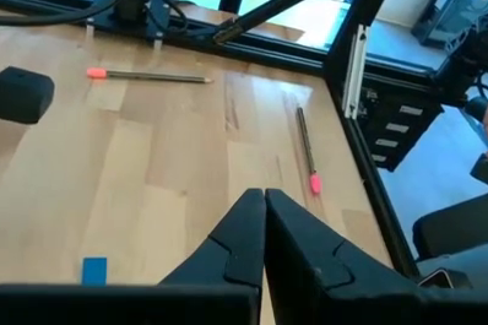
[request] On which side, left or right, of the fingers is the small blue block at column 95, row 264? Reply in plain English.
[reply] To bring the tool in line with the small blue block at column 95, row 264, nudge it left.
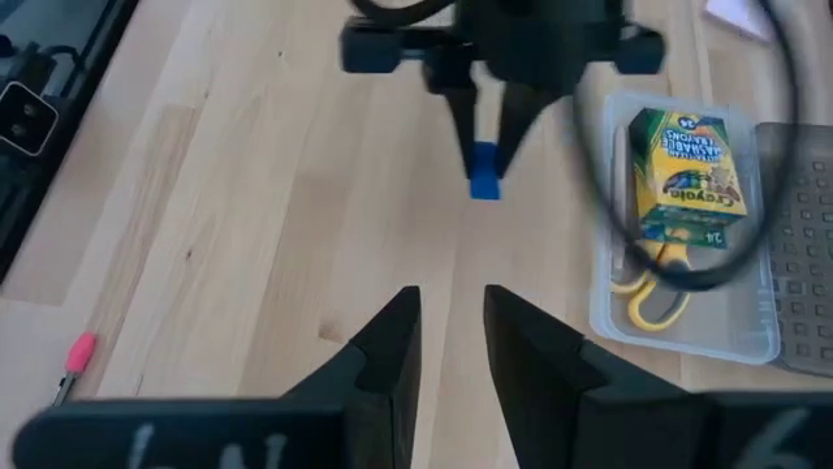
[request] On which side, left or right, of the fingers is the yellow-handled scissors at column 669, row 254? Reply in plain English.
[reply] To bring the tool in line with the yellow-handled scissors at column 669, row 254, nudge it right.
